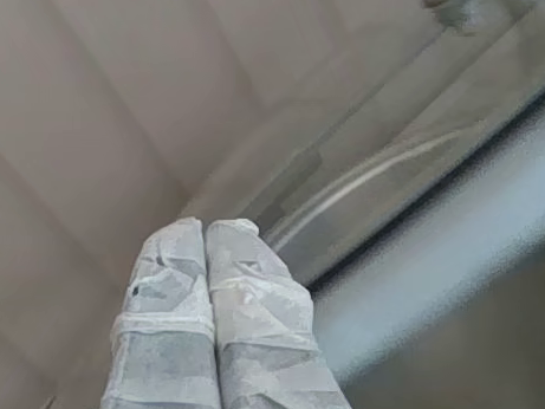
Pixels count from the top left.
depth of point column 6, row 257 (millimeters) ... 446
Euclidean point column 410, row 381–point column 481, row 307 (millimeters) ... 56
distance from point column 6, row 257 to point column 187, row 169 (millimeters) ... 131
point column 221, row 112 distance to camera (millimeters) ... 507
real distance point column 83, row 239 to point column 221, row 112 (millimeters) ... 120
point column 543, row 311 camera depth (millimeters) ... 440
